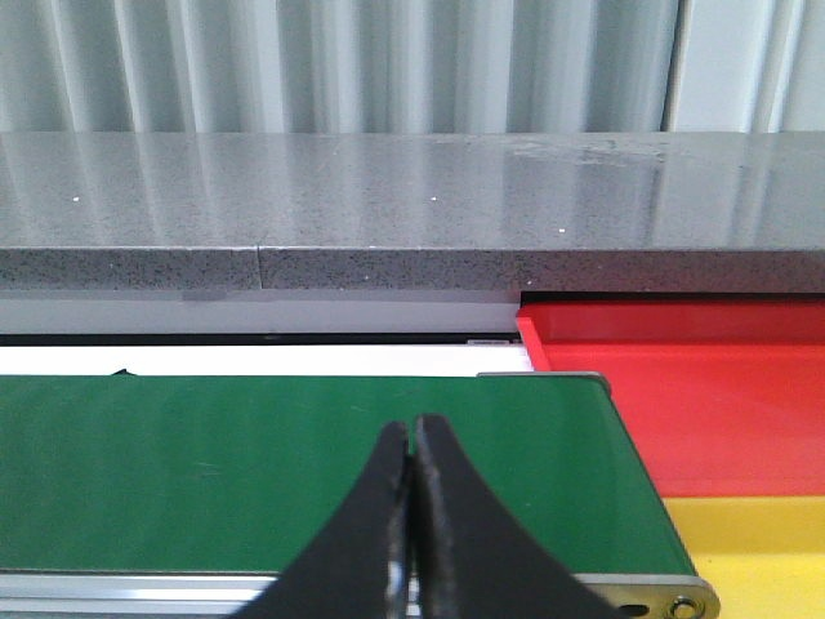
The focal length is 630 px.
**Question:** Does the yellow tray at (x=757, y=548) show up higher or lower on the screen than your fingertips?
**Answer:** The yellow tray at (x=757, y=548) is lower in the camera image.

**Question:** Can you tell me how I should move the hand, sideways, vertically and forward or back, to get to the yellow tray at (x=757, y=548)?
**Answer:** It's 18.0 centimeters right, 17.0 centimeters down and 16.4 centimeters forward.

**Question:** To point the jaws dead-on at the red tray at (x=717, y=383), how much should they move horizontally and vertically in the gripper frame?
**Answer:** The in-plane displacement from the gripper axis to the red tray at (x=717, y=383) amounts to 23.7 centimeters right and 16.5 centimeters down.

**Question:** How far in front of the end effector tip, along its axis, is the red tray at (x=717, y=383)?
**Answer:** 33.4 centimeters more.

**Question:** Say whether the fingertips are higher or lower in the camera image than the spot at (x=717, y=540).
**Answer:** In the camera image, the fingertips appear higher than the spot at (x=717, y=540).

